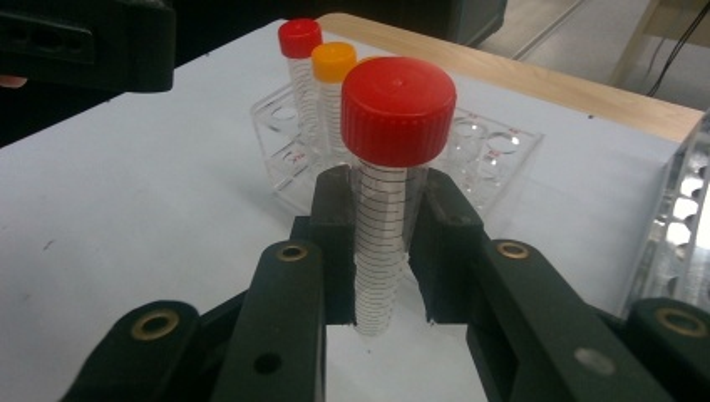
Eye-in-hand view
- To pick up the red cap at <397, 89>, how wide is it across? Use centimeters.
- 1.9 cm
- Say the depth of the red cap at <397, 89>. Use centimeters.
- 6.0 cm
